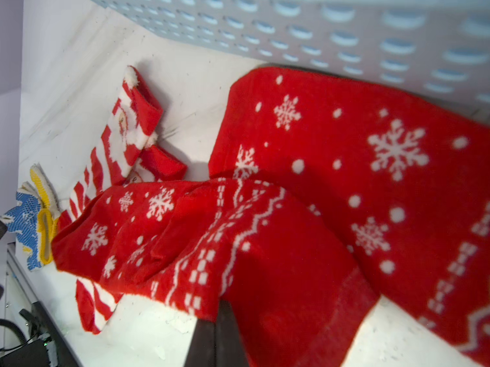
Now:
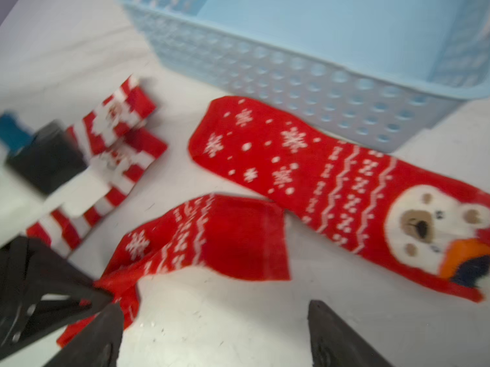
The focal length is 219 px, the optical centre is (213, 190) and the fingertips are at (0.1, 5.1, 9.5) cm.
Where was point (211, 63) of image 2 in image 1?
[210, 28]
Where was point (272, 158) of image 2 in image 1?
[349, 197]
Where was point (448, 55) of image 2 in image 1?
out of view
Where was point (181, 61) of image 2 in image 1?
[171, 30]
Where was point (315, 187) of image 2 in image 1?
[453, 257]
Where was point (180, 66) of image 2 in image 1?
[175, 35]
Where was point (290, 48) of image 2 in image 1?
out of view
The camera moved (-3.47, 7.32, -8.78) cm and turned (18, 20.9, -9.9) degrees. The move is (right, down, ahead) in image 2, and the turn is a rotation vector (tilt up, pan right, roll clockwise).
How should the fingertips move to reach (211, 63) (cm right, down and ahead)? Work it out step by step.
Match in image 1: (210, 28)
Lens distortion: small
Without the rotation = (210, 28) rotated by (-18, -20.9, 9.9) degrees = (153, 107)
Shift in x = 153 - 211 = -58 px
Pixels from centre = 153 - 213 = -60 px
Depth = (focal length * move right - pixels from centre * move ahead) / shift = (219 * (-3.47) - (-60) * (-8.78)) / (-58) = (-759.93 - 526.8) / (-58) = -1286.73 / (-58) = 22.2 cm
Right of the camera: about -0.1 cm
Down from the camera: about -12.0 cm
Offset = (right, down, depth) - fingertips = (-0.1, -12.0, 22.2) - (0.1, 5.1, 9.5) = (-0.2, -17.1, 12.7) cm
Would the fingertips close on that exact spot? no
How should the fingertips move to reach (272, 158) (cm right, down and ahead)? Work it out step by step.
Match in image 1: (349, 197)
Lens distortion: small
Without the rotation = (349, 197) rotated by (-18, -20.9, 9.9) degrees = (252, 279)
Shift in y = 279 - 158 = 121 px
Pixels from centre = 279 - 190 = 89 px
Depth = (focal length * move down - pixels from centre * move ahead) / shift = (219 * 7.32 - 89 * (-8.78)) / 121 = (1603.08 - (-781.42)) / 121 = 2384.5 / 121 = 19.7 cm
Right of the camera: about 5.4 cm
Down from the camera: about -2.7 cm
Offset = (right, down, depth) - fingertips = (5.4, -2.7, 19.7) - (0.1, 5.1, 9.5) = (5.3, -7.8, 10.2) cm
Would the fingertips close on that exact spot? no
